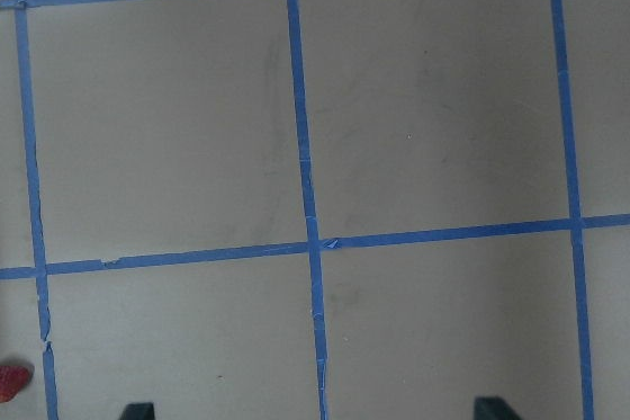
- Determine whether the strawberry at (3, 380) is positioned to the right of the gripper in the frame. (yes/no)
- No
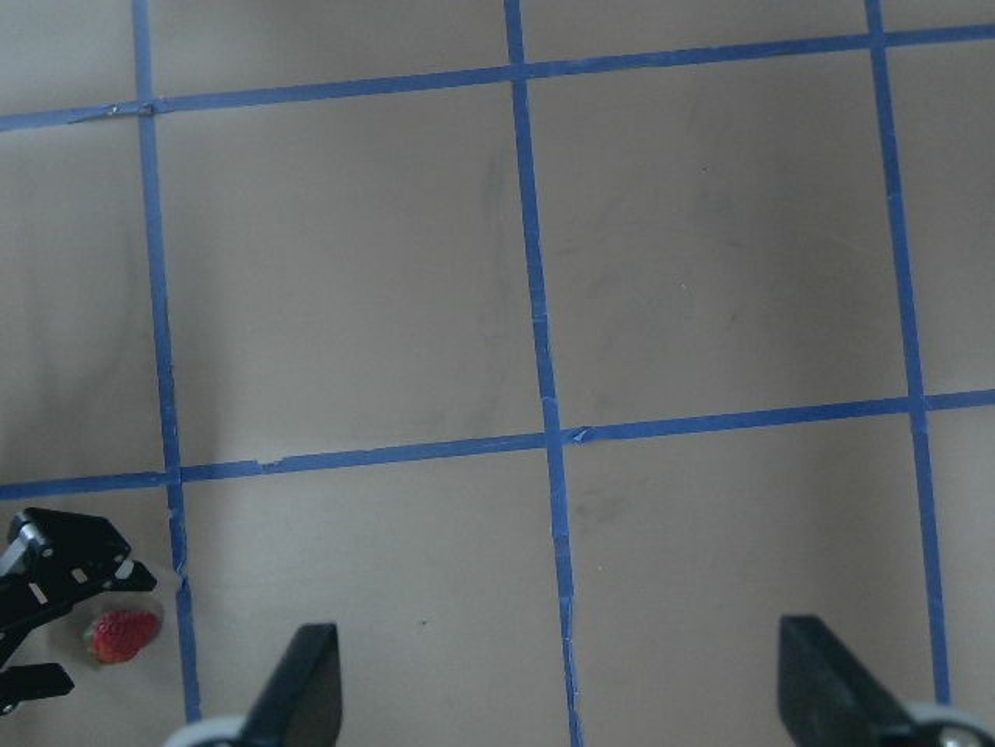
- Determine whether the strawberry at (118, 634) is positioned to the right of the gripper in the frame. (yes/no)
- No
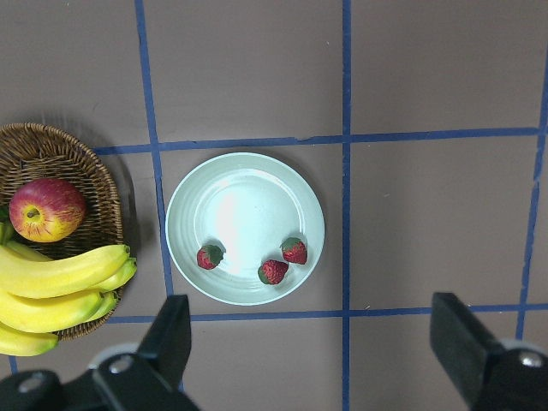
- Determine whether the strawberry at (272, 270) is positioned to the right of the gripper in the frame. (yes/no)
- No
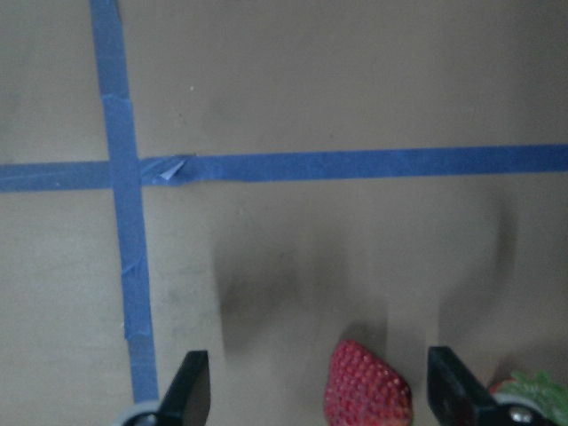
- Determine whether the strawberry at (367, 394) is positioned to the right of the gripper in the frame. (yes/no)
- Yes
